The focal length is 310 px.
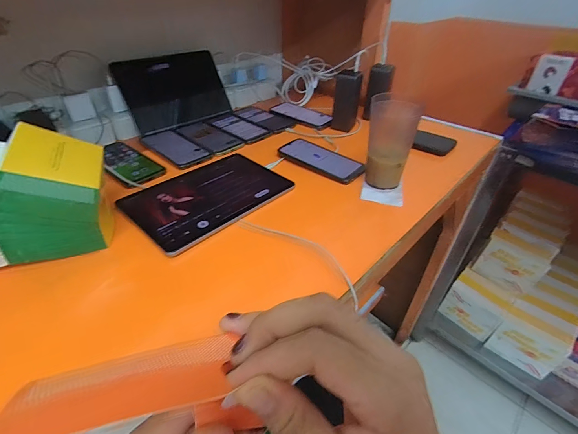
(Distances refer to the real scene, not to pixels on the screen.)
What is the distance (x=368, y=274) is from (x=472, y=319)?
871 mm

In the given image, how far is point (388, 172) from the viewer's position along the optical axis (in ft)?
1.719

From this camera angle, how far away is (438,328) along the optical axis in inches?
44.45

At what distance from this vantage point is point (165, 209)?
46.5 centimetres

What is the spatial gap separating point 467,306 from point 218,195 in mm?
966

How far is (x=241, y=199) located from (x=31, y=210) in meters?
0.265

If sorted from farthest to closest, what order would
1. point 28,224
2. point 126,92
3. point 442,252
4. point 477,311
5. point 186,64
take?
point 477,311
point 442,252
point 186,64
point 126,92
point 28,224

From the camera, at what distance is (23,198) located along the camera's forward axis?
1.114 feet

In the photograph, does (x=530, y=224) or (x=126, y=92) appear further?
(x=530, y=224)

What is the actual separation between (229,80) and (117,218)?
54.2 cm

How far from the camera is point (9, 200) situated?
0.333 metres

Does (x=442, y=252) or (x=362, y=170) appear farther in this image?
(x=442, y=252)

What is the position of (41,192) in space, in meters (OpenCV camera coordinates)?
(-0.278, -0.027, 0.343)

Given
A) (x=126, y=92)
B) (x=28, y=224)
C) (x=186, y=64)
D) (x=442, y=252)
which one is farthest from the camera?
(x=442, y=252)

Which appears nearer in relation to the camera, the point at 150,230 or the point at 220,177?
the point at 150,230

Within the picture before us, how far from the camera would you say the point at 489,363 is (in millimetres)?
1044

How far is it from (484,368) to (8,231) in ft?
4.339

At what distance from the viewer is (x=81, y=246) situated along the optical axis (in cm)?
40.0

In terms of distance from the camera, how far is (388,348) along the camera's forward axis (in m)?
0.139

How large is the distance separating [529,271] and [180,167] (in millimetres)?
1100

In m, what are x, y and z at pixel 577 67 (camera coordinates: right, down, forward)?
(0.650, -0.337, 0.691)

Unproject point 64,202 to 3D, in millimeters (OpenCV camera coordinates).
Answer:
(-263, -17, 359)

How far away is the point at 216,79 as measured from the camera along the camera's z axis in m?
0.790
